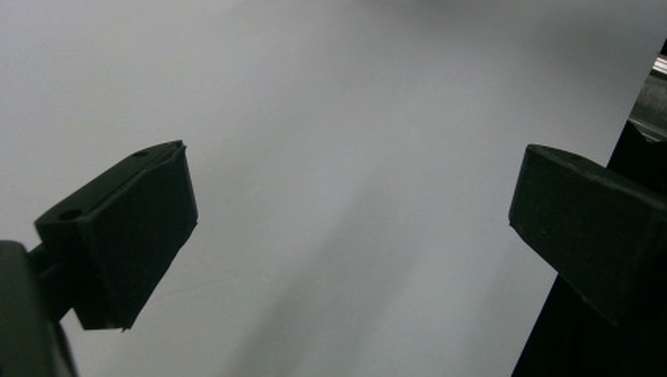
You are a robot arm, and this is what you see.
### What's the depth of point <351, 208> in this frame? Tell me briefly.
Around 18.0 cm.

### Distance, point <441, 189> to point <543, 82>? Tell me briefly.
About 12.6 cm.

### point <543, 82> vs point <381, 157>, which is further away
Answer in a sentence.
The more distant is point <543, 82>.

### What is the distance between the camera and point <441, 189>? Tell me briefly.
Somewhere near 18.9 cm.

